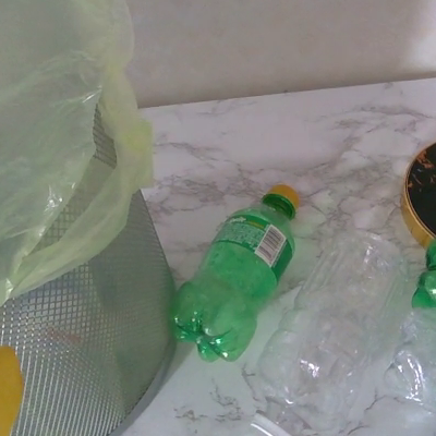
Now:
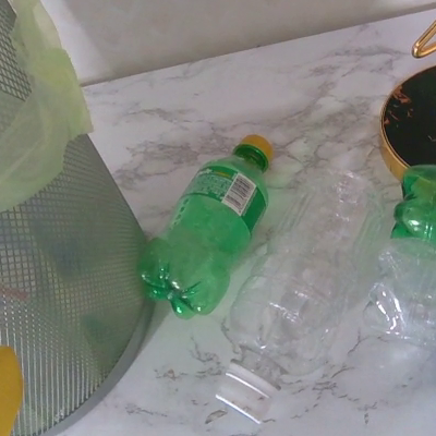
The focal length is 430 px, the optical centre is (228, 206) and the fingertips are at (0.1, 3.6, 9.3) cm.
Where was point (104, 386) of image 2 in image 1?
[125, 422]
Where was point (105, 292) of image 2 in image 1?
[138, 331]
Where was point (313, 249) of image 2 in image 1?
[341, 309]
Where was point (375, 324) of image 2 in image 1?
[396, 387]
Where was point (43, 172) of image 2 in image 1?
[114, 229]
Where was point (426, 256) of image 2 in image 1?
out of view
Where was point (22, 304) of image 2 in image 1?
[75, 348]
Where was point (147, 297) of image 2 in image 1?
[174, 337]
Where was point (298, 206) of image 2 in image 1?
[326, 263]
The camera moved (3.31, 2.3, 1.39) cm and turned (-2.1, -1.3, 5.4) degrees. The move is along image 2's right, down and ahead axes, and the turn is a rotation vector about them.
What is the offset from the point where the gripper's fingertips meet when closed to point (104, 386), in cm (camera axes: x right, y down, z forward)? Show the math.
In image 1: (125, 422)
Lens distortion: small
With the camera's turn undone = (125, 422) rotated by (2.1, 1.3, -5.4) degrees = (157, 410)
Parallax in x = 157 − 104 = 53 px
Pixels from centre = 157 − 228 = -71 px
Depth = (focal length × move right − pixels from centre × move ahead) / parallax = (430 × 3.31 − (-71) × 1.39) / 53 = (1423.3 − (-98.69)) / 53 = 1521.99 / 53 = 28.7 cm
Right of the camera ≈ -8.4 cm
Down from the camera ≈ 12.1 cm
Offset = (right, down, depth) − fingertips = (-8.4, 12.1, 28.7) − (0.1, 3.6, 9.3) = (-8.5, 8.5, 19.4) cm
Would closing now pinch that exact spot? no
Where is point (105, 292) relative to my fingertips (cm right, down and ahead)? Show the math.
In image 1: (138, 331)
Lens distortion: small
With the camera's turn undone = (138, 331) rotated by (2.1, 1.3, -5.4) degrees = (160, 321)
Parallax in x = 160 − 105 = 55 px
Pixels from centre = 160 − 228 = -68 px
Depth = (focal length × move right − pixels from centre × move ahead) / parallax = (430 × 3.31 − (-68) × 1.39) / 55 = (1423.3 − (-94.52)) / 55 = 1517.82 / 55 = 27.6 cm
Right of the camera = (x − centre x) × depth / focal length = (105 − 228) × 27.6 / 430 = -7.9 cm
Down from the camera = (y − centre y) × depth / focal length = (292 − 206) × 27.6 / 430 = 5.5 cm
Offset = (right, down, depth) − fingertips = (-7.9, 5.5, 27.6) − (0.1, 3.6, 9.3) = (-8.0, 1.9, 18.3) cm
Would closing now pinch that exact spot? no
